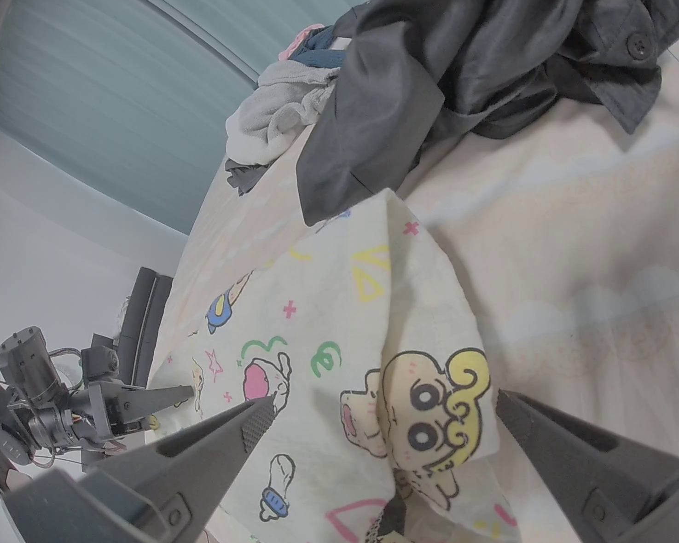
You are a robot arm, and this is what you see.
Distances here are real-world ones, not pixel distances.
- I'm wondering how far pixel (260, 366) is from pixel (418, 90).
- 149 millimetres
- Tell me the distance from the camera to pixel (542, 316).
- 73 millimetres
- What is the distance between pixel (221, 208) and pixel (196, 310), measured point to point?
- 291 millimetres
- Find the depth of pixel (260, 366).
- 118 millimetres
